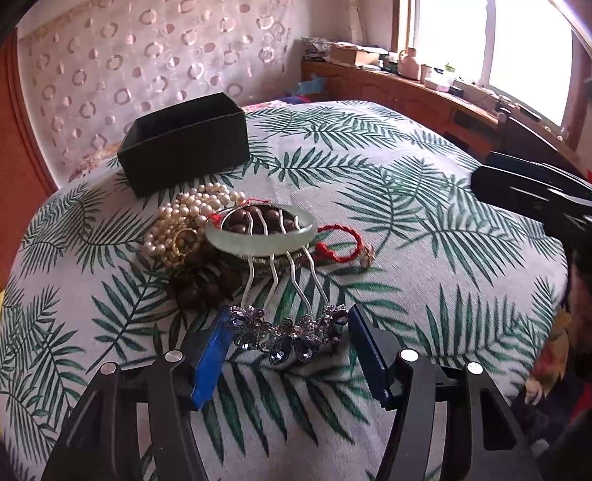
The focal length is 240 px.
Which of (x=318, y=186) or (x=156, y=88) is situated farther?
(x=156, y=88)

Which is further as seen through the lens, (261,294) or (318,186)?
(318,186)

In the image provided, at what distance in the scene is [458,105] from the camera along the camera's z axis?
0.848 meters

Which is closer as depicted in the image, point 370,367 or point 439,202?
point 370,367

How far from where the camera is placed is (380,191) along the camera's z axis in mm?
203

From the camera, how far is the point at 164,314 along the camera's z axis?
0.124m

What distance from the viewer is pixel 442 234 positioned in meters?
0.169

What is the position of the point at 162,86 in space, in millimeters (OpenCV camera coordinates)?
(-1051, -1245, 1385)

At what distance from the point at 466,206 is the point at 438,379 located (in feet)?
0.659

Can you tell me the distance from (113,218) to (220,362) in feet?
0.639

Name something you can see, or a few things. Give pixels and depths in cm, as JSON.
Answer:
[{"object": "leaf-print cloth", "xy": [408, 203], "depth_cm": 19.3}]

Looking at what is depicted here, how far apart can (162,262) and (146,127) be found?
21.8cm

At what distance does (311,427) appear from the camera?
85mm

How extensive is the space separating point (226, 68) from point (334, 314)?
2.140 meters

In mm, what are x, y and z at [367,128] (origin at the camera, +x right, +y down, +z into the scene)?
(104, -163, 308)

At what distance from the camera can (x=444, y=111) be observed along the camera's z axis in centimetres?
93.6

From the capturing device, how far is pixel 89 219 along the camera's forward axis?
187mm

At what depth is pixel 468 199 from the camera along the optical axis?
203mm
